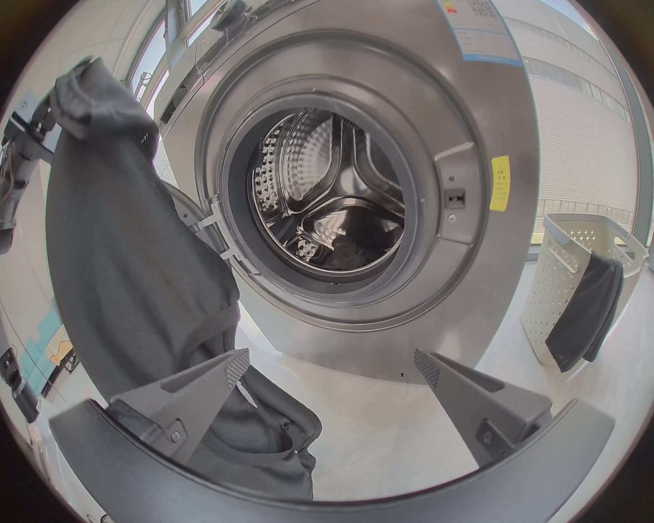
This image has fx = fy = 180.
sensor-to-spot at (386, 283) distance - 245 mm
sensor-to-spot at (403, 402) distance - 350 mm
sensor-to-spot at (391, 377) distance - 387 mm
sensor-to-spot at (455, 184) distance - 145 mm
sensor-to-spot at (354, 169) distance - 428 mm
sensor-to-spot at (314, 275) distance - 376 mm
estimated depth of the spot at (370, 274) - 313 mm
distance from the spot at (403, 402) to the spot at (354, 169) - 615 mm
